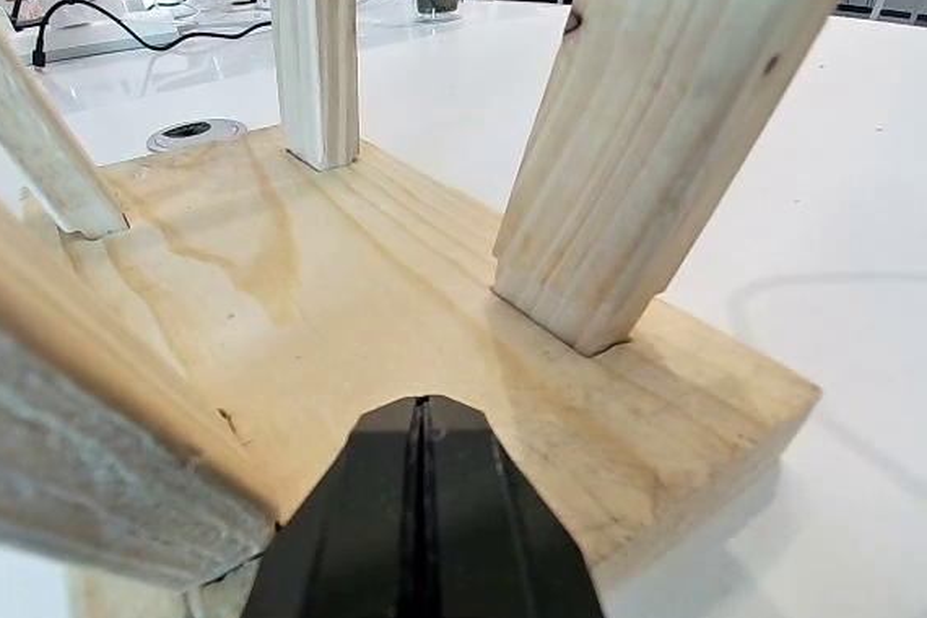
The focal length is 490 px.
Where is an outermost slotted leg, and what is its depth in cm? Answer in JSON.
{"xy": [683, 51], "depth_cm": 9.0}
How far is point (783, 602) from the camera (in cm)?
10.8
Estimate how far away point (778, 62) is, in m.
0.086
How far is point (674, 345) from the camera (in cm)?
12.4
